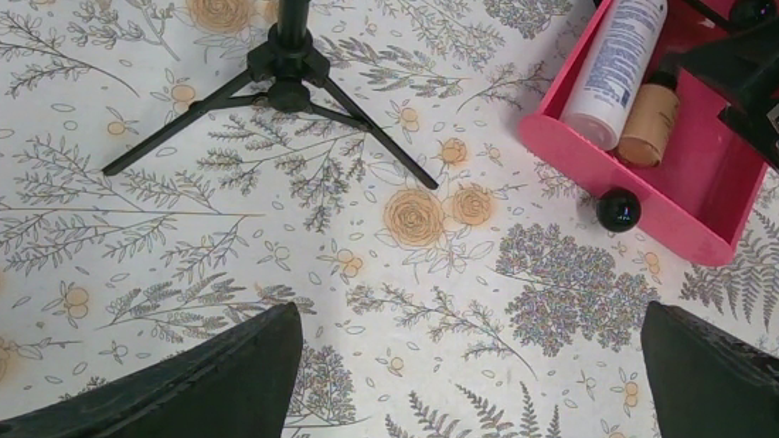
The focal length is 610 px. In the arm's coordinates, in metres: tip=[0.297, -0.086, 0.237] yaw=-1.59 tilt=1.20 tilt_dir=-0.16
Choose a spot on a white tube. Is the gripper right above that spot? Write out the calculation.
White tube: at (599, 99)
Where the gripper would land: (341, 384)
Error right in the picture ≈ 0.148 m
Error up in the picture ≈ 0.184 m
Picture right, in the arm's axes = (cos(yaw), sin(yaw)) = (cos(-1.59), sin(-1.59)) = (-0.019, -1.000)
Picture up, in the arm's axes = (-sin(yaw), cos(yaw)) = (1.000, -0.019)
Move = error right × picture right + error up × picture up = 0.148 × (-0.019, -1.000) + 0.184 × (1.000, -0.019) = (0.181, -0.151) m
Goal = tip + move = (0.297, -0.086) + (0.181, -0.151) = (0.478, -0.237) m
Distance to move = √(0.181² + (-0.151)²) = 0.236 m
Lined up (within 0.02 m)? 0.236 ≥ 0.02, so no
